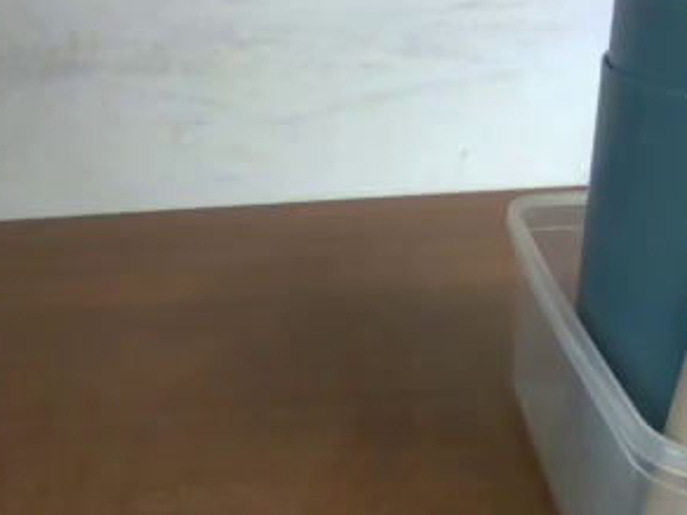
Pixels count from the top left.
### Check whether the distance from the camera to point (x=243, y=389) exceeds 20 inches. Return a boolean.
False

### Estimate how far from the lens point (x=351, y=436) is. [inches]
15 inches from the camera.

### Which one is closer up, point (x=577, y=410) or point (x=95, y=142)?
I'd say point (x=577, y=410).

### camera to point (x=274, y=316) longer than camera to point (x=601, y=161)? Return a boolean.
True

